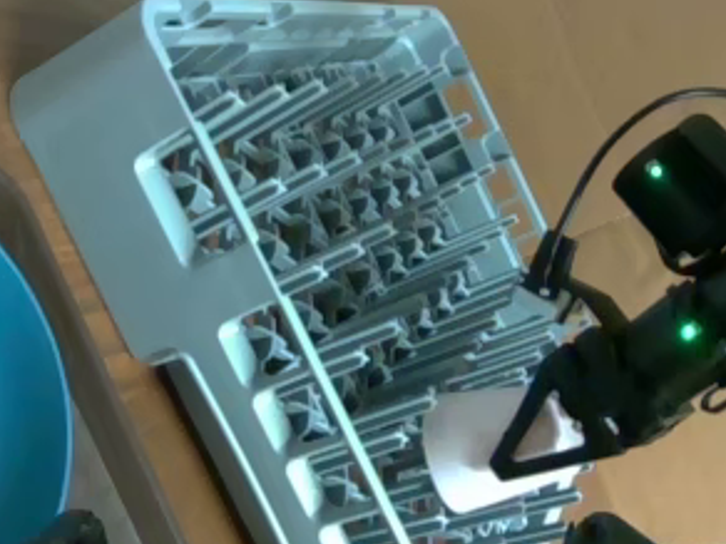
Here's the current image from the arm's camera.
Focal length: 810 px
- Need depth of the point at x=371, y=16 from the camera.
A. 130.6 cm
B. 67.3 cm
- B
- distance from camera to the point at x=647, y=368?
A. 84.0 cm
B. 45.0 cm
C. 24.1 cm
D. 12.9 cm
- B
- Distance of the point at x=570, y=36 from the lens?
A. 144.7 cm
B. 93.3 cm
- B
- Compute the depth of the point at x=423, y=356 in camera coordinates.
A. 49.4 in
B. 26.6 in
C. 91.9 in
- B
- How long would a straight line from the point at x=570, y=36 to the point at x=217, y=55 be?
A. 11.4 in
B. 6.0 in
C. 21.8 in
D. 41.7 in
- C
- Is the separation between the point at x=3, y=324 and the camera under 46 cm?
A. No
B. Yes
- B
